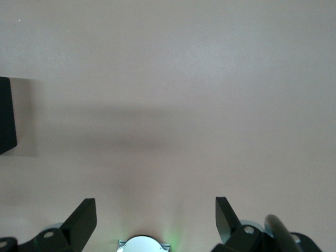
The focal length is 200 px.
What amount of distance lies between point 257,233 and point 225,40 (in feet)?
1.861

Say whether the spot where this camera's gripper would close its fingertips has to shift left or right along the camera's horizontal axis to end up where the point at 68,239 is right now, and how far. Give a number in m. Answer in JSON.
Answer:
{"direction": "left", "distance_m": 0.045}

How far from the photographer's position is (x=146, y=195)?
0.685 m

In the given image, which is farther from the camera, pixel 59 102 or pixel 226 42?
pixel 59 102

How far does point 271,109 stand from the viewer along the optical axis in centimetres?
60.7

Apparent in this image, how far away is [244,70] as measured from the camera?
1.921 ft

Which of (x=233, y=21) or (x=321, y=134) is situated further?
(x=321, y=134)

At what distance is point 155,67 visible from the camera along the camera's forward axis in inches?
23.42

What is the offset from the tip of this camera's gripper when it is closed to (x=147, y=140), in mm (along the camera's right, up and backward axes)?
(-57, 17, -479)

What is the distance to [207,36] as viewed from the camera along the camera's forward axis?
57.0 cm

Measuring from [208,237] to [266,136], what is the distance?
40.2 centimetres

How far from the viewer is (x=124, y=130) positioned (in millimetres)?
639

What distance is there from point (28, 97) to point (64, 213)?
41.4 cm

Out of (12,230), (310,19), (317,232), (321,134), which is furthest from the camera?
(12,230)

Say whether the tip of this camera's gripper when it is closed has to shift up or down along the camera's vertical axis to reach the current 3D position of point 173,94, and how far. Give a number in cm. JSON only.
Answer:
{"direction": "up", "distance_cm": 15.7}

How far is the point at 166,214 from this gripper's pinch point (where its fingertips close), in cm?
58.6

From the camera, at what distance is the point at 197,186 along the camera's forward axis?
0.670m

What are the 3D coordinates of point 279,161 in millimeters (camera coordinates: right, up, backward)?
(349, -111, -640)

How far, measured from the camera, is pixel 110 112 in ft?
2.062

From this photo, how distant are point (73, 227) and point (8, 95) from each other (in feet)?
2.180

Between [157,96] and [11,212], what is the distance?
67.2cm

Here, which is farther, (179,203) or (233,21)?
(179,203)

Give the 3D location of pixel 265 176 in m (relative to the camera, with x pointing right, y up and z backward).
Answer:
(0.312, -0.161, -0.652)

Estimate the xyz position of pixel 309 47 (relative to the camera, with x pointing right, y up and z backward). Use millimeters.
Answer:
(394, 223, -565)

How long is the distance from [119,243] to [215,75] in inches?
26.47

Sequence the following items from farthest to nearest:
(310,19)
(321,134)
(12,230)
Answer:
(12,230) → (321,134) → (310,19)

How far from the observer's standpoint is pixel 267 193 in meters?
0.664
